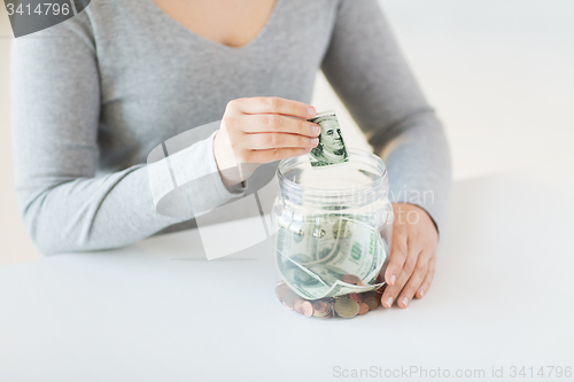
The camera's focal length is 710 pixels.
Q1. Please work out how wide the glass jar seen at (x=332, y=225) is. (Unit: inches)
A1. 4.9 inches

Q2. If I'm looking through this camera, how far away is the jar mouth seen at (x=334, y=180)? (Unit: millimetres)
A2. 858 millimetres

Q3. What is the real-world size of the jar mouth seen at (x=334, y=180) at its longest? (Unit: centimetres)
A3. 12.2 centimetres

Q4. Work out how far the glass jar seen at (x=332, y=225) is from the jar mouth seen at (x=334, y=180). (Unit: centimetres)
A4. 13.5 centimetres

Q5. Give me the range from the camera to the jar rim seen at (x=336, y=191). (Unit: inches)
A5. 28.1 inches

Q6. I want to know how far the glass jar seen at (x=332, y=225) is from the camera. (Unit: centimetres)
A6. 73.3 centimetres

